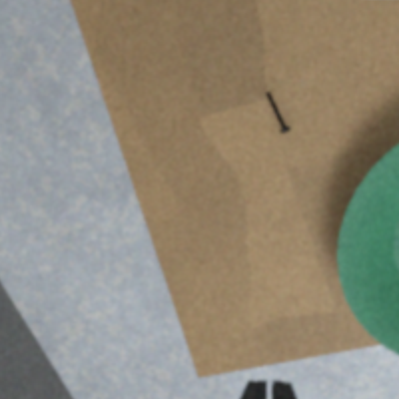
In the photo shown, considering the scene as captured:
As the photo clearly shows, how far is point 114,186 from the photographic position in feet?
1.316

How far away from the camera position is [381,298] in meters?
0.385

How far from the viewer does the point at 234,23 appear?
345mm

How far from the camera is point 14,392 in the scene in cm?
158.5

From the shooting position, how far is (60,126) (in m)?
0.391

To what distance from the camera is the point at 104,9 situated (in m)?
0.356

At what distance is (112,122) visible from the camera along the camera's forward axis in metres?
0.383

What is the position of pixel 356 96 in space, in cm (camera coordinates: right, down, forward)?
(10.7, -7.0, 34.9)

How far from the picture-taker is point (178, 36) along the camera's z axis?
355mm

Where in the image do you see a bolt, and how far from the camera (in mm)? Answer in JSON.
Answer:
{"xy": [278, 114], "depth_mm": 356}
